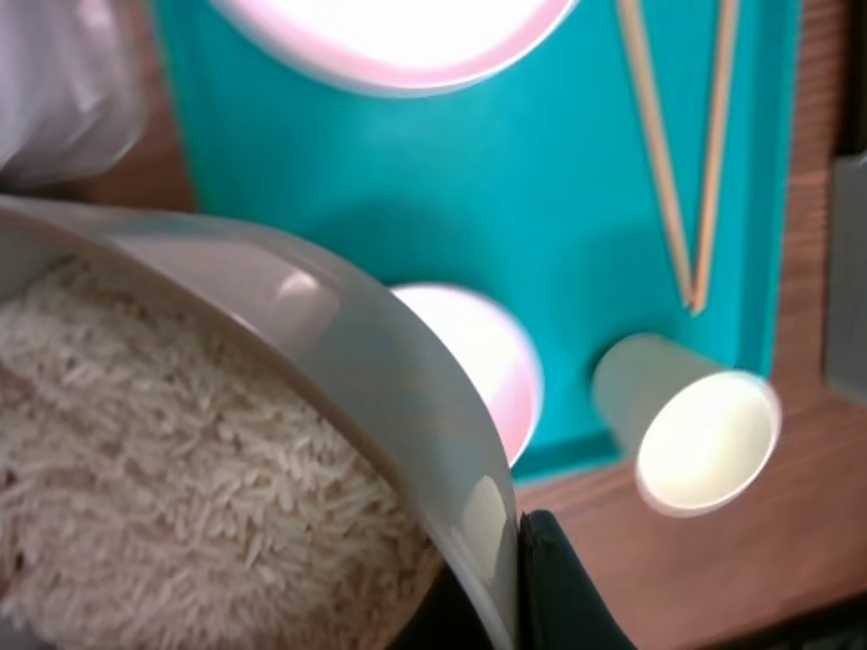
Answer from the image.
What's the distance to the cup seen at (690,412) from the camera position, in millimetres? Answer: The cup seen at (690,412) sits about 276 mm away.
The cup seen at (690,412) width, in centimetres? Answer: 7.4 cm
